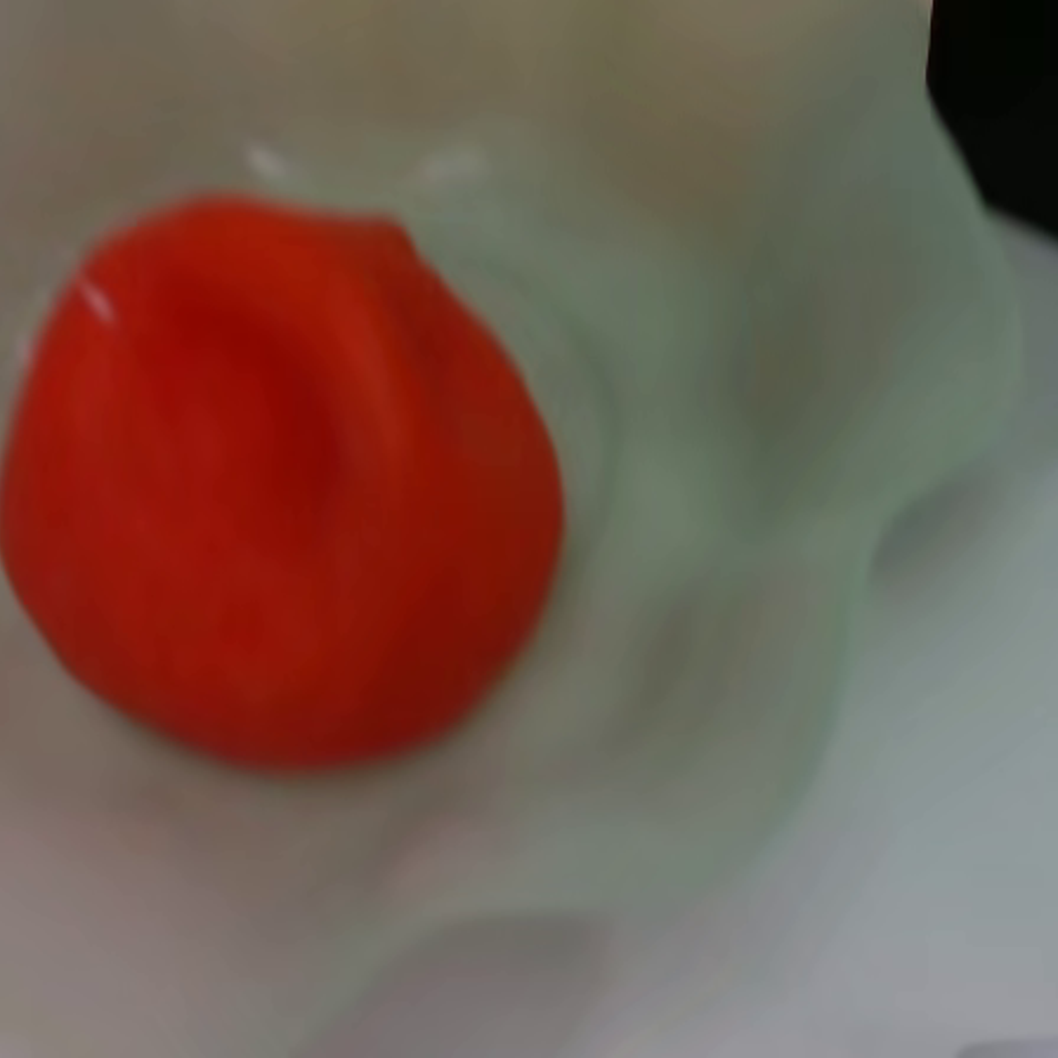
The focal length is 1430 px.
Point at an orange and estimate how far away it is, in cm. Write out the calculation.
Position in the image: (272, 480)
Opposite edges: (209, 754), (362, 219)
Apparent size = sqrt((362 - 209)**2 + (754 - 219)**2) = 556 px
Physical size ~ 8.9 cm
Depth = focal length * physical size / apparent size = 1430 * 8.9 / 556 = 22.9 cm
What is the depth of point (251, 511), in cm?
21.3
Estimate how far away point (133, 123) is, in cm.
28.7
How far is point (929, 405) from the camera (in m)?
0.210
